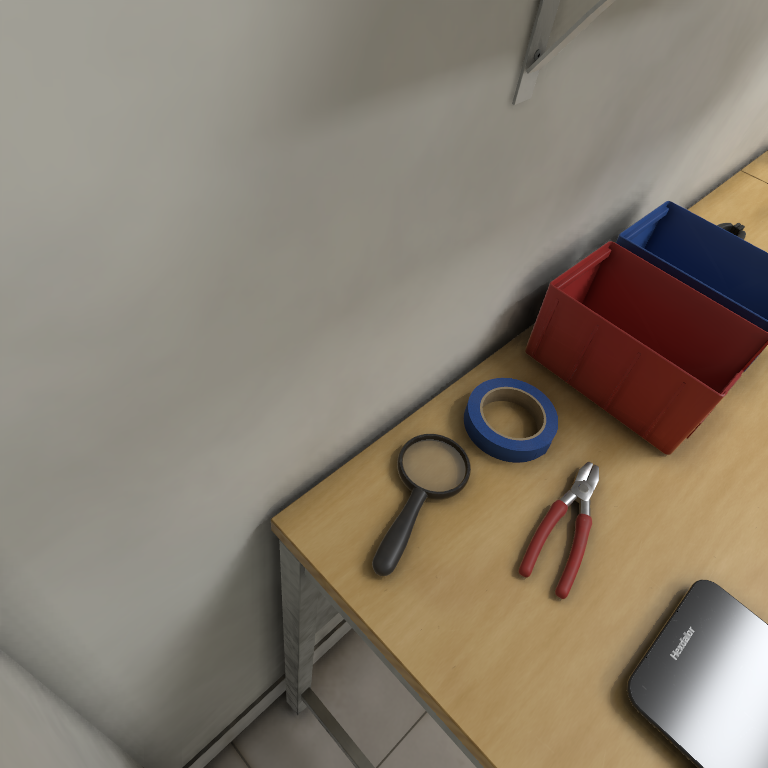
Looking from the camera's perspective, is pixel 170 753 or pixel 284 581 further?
pixel 170 753

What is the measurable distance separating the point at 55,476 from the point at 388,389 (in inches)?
14.41

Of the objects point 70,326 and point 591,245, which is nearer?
point 70,326

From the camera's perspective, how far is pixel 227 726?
3.534ft

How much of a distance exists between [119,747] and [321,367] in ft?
1.932

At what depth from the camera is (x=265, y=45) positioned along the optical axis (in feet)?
0.985

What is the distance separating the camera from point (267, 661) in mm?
1007

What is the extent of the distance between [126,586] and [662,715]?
48.9cm

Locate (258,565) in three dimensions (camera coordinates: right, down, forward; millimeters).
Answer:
(-150, 217, 716)

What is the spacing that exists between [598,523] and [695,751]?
0.226 meters

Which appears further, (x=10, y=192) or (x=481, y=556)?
(x=481, y=556)

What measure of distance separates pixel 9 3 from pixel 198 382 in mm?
249

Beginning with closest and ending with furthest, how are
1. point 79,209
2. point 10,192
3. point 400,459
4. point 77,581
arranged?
point 10,192, point 79,209, point 77,581, point 400,459

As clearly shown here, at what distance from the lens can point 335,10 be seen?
1.040 ft

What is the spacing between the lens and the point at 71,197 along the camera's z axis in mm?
277

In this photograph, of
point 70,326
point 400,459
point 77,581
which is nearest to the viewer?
point 70,326

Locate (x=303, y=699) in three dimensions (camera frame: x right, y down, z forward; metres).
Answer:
(-0.144, 0.565, 1.073)

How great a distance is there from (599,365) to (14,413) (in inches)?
24.95

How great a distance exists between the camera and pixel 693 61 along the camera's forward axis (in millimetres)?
726

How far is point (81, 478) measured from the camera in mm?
399

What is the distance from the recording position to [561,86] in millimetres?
536

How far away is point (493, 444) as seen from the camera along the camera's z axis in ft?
2.296

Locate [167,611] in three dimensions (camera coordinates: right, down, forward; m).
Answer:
(-0.223, 0.234, 0.616)
